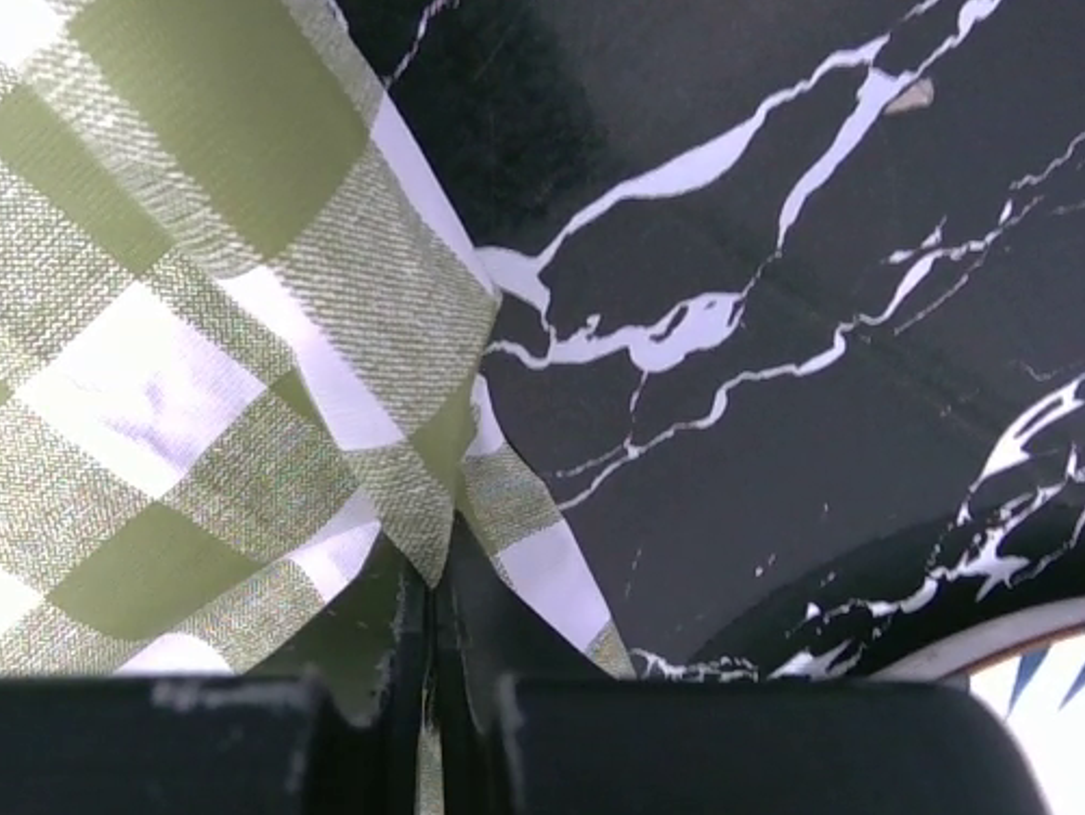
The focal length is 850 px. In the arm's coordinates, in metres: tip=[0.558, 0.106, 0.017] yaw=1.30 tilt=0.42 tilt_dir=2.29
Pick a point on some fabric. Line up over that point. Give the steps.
Fabric: pixel (115, 295)
Spot straight below the gripper: (424, 511)
Gap right in the picture ≈ -0.044 m
Gap up in the picture ≈ 0.047 m
Picture right, in the arm's axes = (cos(yaw), sin(yaw)) = (cos(1.30), sin(1.30)) = (0.267, 0.964)
Picture up, in the arm's axes = (-sin(yaw), cos(yaw)) = (-0.964, 0.267)
Move = gap right * picture right + gap up * picture up = -0.044 * (0.267, 0.964) + 0.047 * (-0.964, 0.267) = (-0.057, -0.030) m
New position = tip + move = (0.558, 0.106) + (-0.057, -0.030) = (0.501, 0.076) m
Distance to move = sqrt((-0.057)^2 + (-0.030)^2) = 0.064 m
Lined up before moving (within 0.02 m)? 0.064 >= 0.02, so no
